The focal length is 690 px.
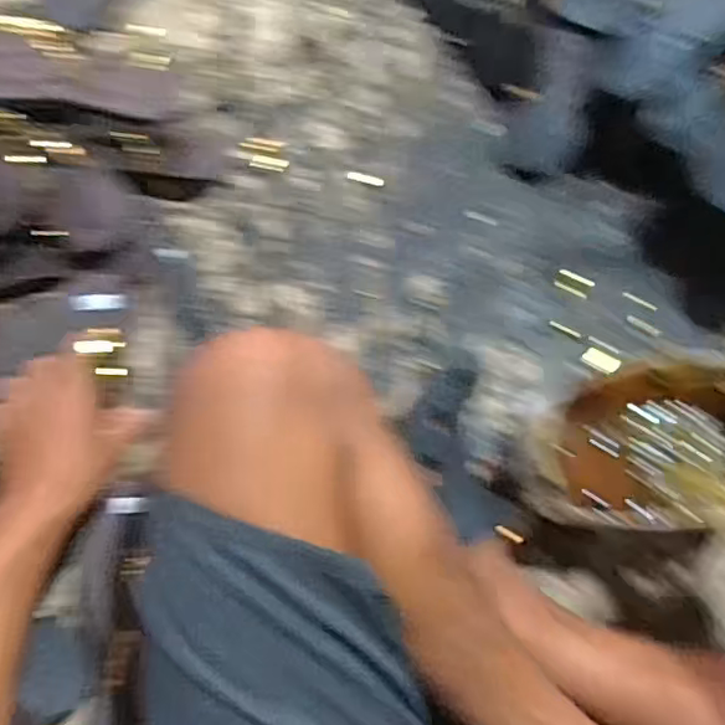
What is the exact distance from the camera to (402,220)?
2.211 ft

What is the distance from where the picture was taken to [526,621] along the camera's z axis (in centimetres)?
52.7

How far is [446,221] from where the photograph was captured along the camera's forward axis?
671 mm

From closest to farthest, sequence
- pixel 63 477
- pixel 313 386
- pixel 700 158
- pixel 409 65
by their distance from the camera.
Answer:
pixel 313 386, pixel 63 477, pixel 700 158, pixel 409 65

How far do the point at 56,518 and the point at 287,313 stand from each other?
11.02 inches

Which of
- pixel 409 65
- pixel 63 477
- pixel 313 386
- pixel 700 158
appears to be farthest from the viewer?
pixel 409 65

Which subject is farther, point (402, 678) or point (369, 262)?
point (369, 262)

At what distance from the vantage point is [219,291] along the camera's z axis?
0.656m

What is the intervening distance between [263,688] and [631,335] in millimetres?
458

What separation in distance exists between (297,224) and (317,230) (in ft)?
0.067

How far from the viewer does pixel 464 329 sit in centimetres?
64.9

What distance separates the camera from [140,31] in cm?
69.2

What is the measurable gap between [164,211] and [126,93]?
0.410 ft

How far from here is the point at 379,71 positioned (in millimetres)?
710

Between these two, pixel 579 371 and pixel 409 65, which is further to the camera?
pixel 409 65

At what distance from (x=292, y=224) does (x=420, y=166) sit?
0.139m

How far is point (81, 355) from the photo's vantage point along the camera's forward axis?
55.2 centimetres

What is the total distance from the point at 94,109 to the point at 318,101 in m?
0.218

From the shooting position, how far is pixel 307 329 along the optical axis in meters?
0.648

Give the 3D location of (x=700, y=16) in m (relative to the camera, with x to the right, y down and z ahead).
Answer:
(0.286, -0.292, 0.582)

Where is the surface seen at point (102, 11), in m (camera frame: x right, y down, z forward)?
(-0.272, -0.367, 0.708)

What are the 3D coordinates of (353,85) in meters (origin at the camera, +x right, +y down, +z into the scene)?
(-0.010, -0.287, 0.707)
